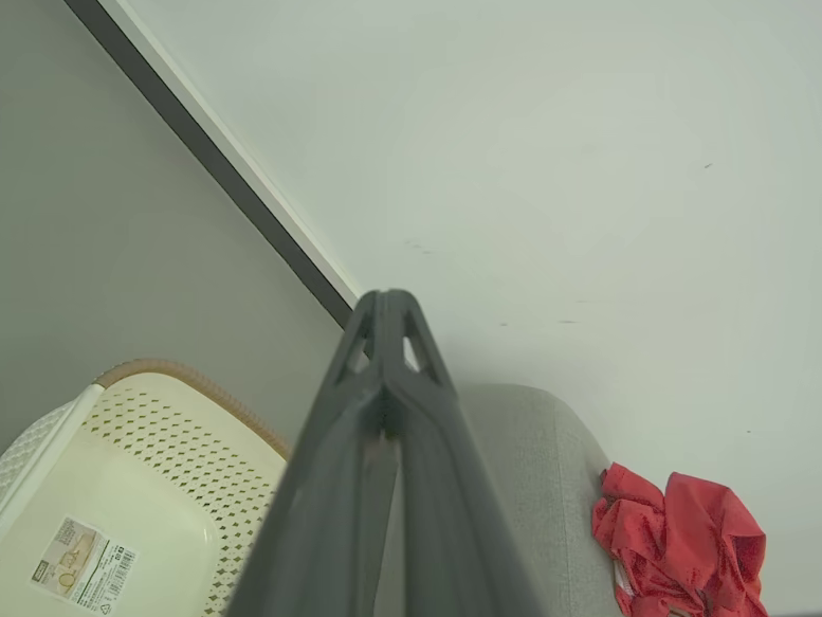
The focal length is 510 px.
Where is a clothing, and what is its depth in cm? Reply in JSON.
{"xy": [687, 548], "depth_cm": 54.4}
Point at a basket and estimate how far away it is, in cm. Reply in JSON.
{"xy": [126, 477], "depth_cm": 49.6}
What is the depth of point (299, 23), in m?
0.575
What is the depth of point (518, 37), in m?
0.553
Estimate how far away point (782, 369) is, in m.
0.783
